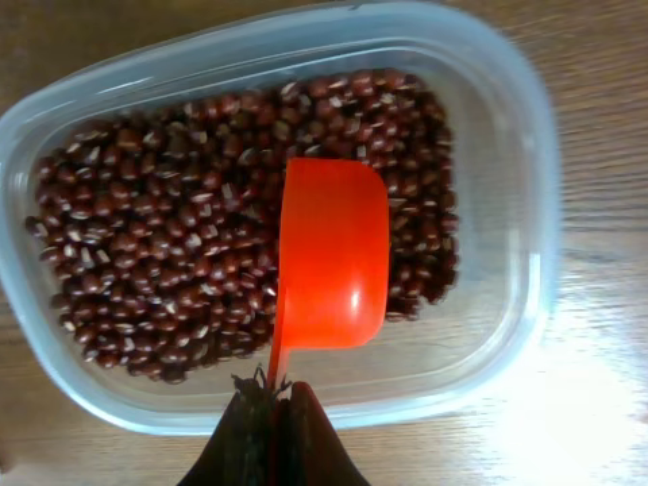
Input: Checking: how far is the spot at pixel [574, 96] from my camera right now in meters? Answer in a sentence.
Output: I'd estimate 0.17 m.
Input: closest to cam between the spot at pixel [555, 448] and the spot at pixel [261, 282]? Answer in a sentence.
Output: The spot at pixel [261, 282] is the nearer one.
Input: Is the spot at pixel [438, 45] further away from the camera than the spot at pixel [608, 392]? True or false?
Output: false
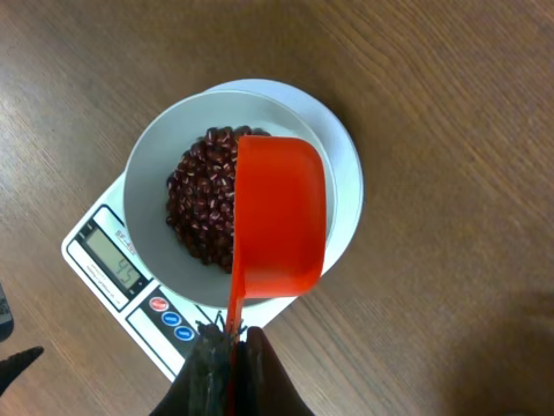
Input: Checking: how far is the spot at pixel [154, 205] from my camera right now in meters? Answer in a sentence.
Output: I'd estimate 0.23 m.
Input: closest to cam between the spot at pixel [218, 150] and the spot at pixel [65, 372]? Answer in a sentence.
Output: The spot at pixel [218, 150] is the nearer one.
